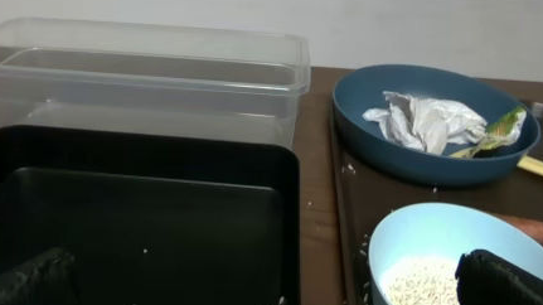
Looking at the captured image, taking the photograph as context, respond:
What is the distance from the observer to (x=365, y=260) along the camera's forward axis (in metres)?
0.307

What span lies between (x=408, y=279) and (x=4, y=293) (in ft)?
0.850

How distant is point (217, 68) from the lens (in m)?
0.453

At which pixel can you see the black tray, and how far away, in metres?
[88,241], 0.307 metres

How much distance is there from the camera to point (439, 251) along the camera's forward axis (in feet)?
0.972

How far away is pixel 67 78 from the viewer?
324mm

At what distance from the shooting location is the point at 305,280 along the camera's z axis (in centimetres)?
29.4

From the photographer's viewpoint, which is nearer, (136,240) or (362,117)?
(136,240)

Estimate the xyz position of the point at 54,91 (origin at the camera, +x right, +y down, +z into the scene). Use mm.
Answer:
(-182, -51, 337)

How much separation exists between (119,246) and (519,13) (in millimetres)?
589

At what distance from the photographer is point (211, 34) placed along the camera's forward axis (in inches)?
17.04

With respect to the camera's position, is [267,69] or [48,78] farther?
[267,69]

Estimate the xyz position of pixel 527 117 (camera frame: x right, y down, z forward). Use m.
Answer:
(0.250, -0.034, 0.398)

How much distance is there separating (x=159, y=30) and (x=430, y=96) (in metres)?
0.323

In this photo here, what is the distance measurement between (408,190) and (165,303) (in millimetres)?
228

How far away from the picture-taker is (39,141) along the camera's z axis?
0.360 meters

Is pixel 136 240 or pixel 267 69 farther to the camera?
pixel 267 69

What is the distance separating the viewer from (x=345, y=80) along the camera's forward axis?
0.455m
